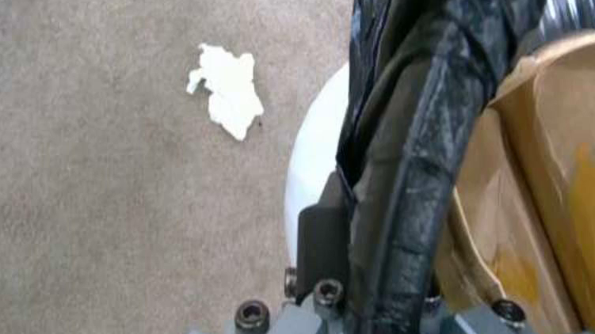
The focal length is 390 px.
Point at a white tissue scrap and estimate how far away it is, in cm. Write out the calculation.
Pixel: (235, 105)
Opposite edges: (208, 110), (249, 53)
Apparent size = √((249 - 208)² + (110 - 53)²) = 70 px
Real size ≈ 9.6 cm
Distance from the camera = focal length × real size / apparent size = 390 × 9.6 / 70 = 53.5 cm
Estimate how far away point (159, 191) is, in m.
0.479
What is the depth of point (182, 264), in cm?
47.5
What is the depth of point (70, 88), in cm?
45.6
